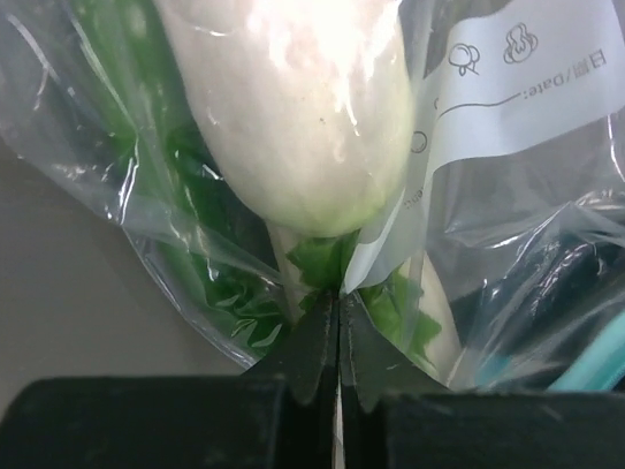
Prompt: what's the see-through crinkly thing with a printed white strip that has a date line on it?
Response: a clear plastic storage bag

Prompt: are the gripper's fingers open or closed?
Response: closed, or very nearly

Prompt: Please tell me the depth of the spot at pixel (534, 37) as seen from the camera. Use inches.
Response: 6.4 inches

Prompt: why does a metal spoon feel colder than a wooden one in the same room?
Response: metal conducts heat away from your hand faster than wood does.

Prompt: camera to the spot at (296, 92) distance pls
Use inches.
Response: 4.3 inches

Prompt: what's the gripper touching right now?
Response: it looks like its tips are on a clear plastic bag.

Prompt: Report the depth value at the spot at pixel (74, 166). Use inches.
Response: 5.4 inches

